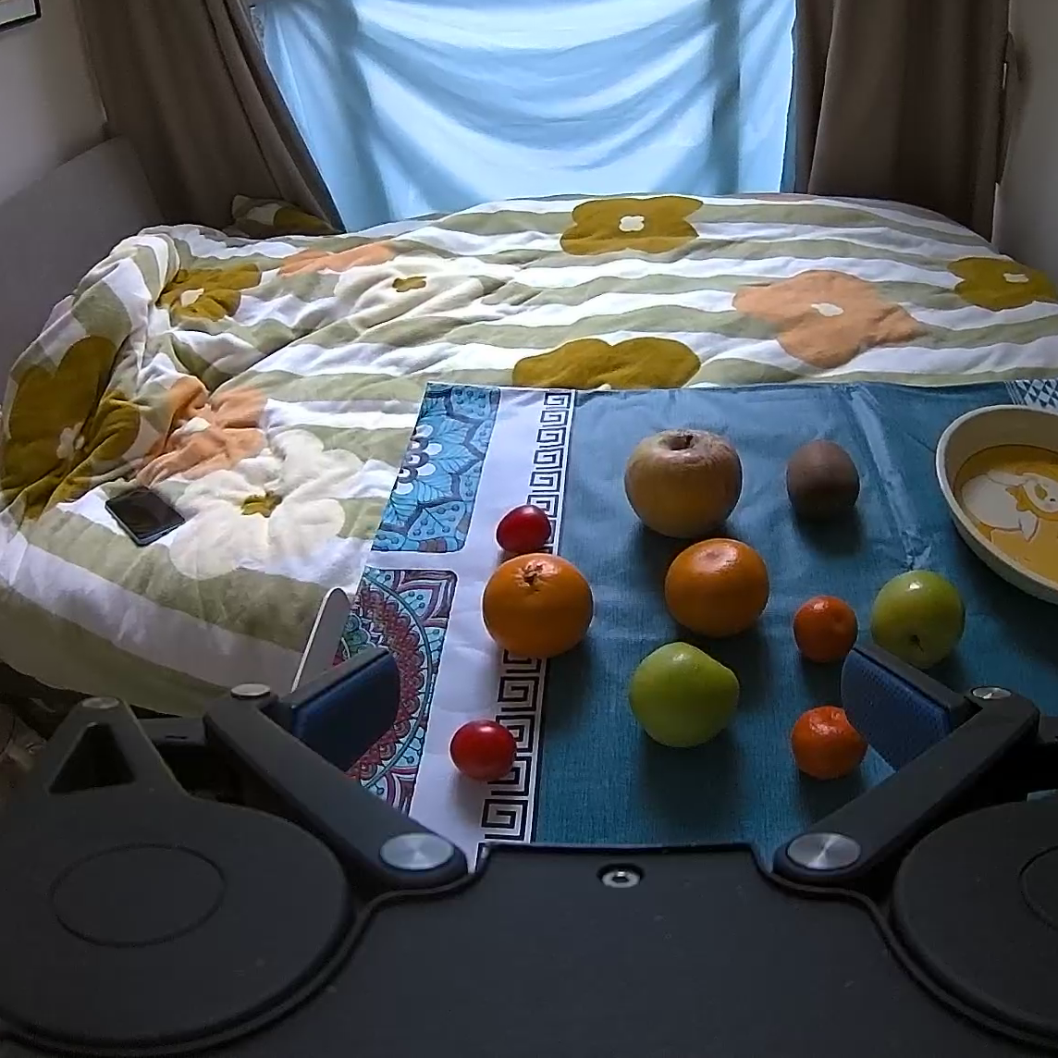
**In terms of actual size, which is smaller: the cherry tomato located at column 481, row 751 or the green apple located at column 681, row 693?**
The cherry tomato.

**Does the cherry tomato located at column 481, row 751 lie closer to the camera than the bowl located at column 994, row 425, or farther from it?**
Closer.

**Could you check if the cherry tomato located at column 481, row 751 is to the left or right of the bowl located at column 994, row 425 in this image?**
Left.

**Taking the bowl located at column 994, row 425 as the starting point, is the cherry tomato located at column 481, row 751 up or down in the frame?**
Down.

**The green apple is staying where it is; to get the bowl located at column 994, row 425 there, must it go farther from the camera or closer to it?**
Closer.

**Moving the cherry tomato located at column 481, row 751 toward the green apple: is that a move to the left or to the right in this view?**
Right.

